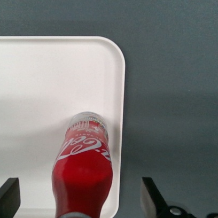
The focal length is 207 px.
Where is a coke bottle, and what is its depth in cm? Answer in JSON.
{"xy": [84, 169], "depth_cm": 14.7}
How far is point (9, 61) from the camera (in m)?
0.259
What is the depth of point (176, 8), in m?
0.243
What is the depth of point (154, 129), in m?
0.283
